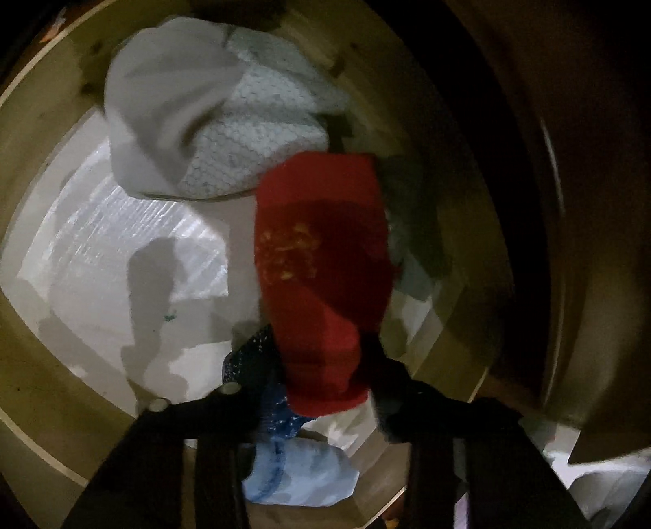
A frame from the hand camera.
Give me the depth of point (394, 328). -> 19.5 centimetres
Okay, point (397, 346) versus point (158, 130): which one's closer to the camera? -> Point (158, 130)
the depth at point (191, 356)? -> 12.2 centimetres
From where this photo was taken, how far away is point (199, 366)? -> 12.5 centimetres
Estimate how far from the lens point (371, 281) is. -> 9.9 centimetres
